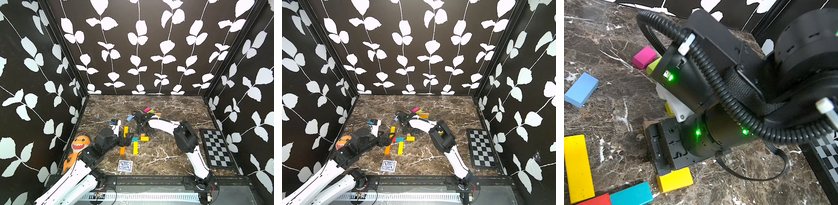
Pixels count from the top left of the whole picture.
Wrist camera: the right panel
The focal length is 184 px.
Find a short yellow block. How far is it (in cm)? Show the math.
Position in the image: (674, 180)
Edges: (657, 185), (691, 175)
Size in the image = √((691 - 657)² + (185 - 175)²) = 35 px
Physical size ≈ 6.2 cm
Distance from the camera = focal length · physical size / size in the image = 184 · 6.2 / 35 = 32.6 cm
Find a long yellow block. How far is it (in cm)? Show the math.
Position in the image: (578, 169)
Edges: (573, 135), (582, 200)
Size in the image = √((582 - 573)² + (200 - 135)²) = 66 px
Physical size ≈ 8.9 cm
Distance from the camera = focal length · physical size / size in the image = 184 · 8.9 / 66 = 24.8 cm
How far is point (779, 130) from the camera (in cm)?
13.3
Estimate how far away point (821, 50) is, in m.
0.101
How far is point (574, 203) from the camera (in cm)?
24.2
